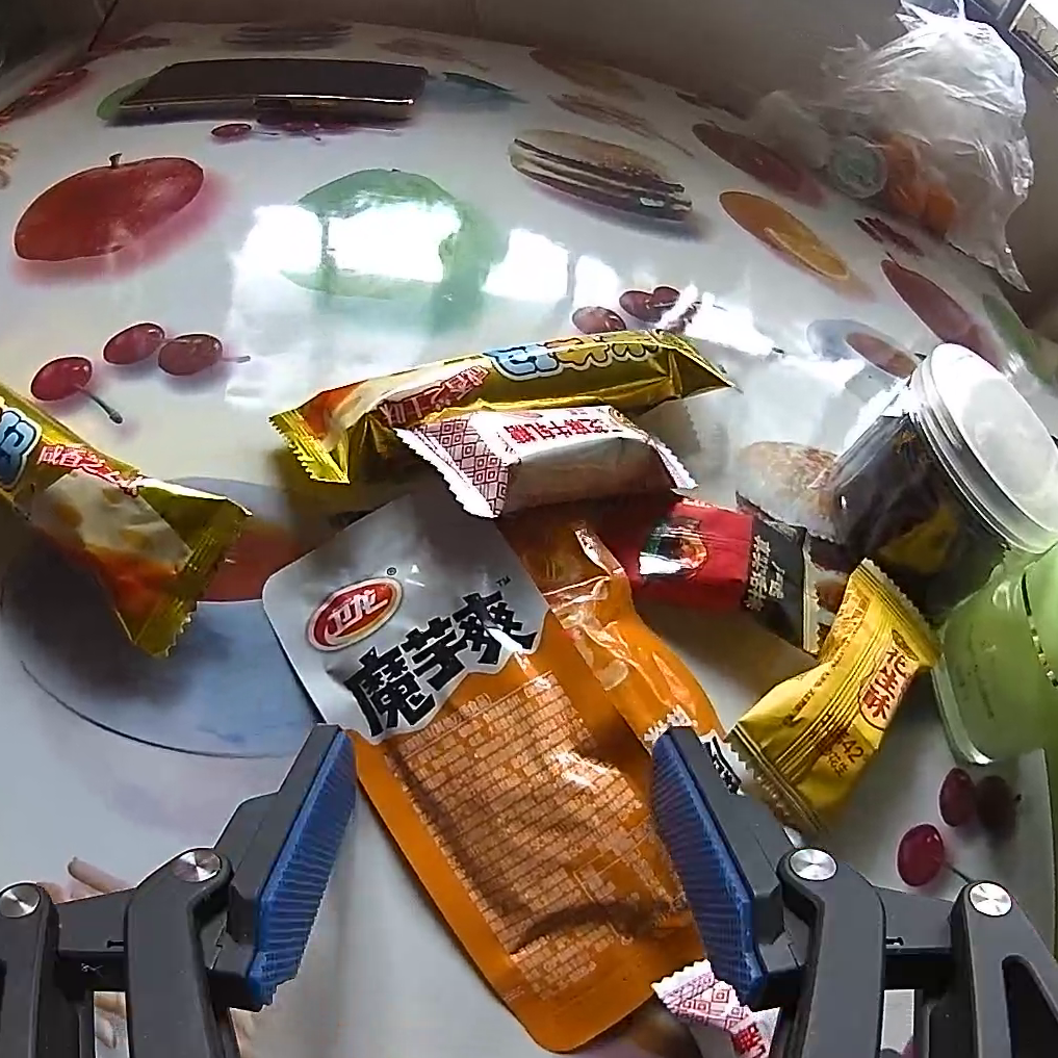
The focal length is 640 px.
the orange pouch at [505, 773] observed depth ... 12.3 centimetres.
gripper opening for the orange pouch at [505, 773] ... 5.2 centimetres.
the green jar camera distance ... 12.3 centimetres.
